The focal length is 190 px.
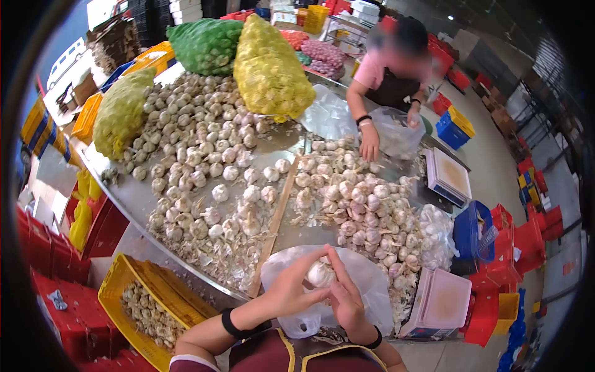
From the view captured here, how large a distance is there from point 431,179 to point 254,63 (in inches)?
39.91

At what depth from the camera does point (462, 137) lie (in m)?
2.21

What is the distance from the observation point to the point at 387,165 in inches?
36.13

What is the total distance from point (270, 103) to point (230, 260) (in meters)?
0.61

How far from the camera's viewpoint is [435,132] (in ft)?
7.99

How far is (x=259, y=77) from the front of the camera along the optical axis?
2.146 ft

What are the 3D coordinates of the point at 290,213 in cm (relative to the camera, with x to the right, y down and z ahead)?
(-5.1, 9.1, 67.7)

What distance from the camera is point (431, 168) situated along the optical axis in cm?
86.0

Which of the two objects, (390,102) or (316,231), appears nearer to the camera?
(316,231)

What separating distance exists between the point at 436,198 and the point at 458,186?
154mm

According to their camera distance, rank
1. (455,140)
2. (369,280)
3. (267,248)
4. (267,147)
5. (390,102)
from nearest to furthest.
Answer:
(369,280)
(267,248)
(267,147)
(390,102)
(455,140)

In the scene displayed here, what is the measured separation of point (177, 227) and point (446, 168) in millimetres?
1283

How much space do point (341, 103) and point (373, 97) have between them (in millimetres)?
191

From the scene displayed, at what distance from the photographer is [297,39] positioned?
2036 mm

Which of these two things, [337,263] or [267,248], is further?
[267,248]

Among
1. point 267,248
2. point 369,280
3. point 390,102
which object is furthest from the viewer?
point 390,102

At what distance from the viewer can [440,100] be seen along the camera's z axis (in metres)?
2.75

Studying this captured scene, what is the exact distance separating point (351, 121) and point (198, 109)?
0.77 meters

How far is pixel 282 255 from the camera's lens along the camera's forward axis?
1.782 feet

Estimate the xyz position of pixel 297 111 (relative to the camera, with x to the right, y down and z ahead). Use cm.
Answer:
(-3.2, -32.6, 76.6)

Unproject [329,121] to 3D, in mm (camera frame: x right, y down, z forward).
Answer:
(127, -329, 906)

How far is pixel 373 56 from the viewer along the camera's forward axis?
714 millimetres
